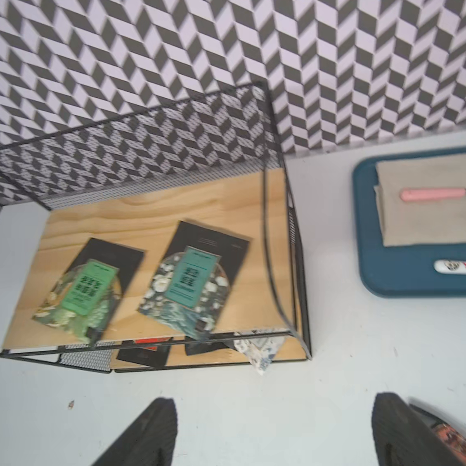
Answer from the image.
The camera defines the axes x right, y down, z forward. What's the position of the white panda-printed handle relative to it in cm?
(26.4, 3.2, 36.4)
